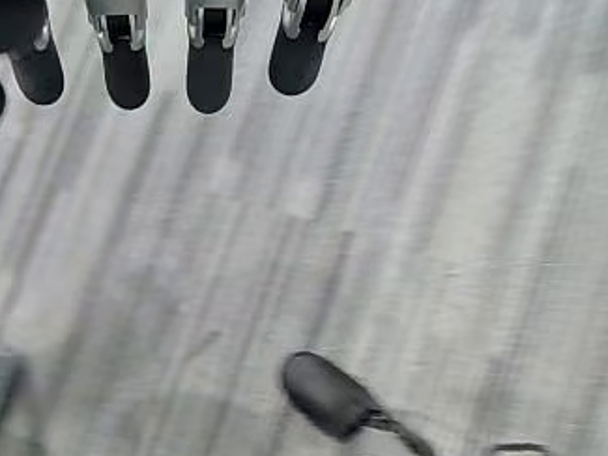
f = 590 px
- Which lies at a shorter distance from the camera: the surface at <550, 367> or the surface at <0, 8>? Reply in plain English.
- The surface at <0, 8> is closer to the camera.
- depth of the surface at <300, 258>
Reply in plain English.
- Roughly 27.5 in.
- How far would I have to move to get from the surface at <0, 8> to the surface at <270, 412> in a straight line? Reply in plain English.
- About 25.3 in apart.
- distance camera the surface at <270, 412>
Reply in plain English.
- 26.1 in or so.
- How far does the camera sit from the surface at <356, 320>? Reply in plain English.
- Around 26.6 in.
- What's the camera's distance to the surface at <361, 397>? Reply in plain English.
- The camera is 24.8 in from the surface at <361, 397>.
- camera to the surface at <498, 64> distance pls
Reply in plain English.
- Roughly 28.5 in from the viewpoint.
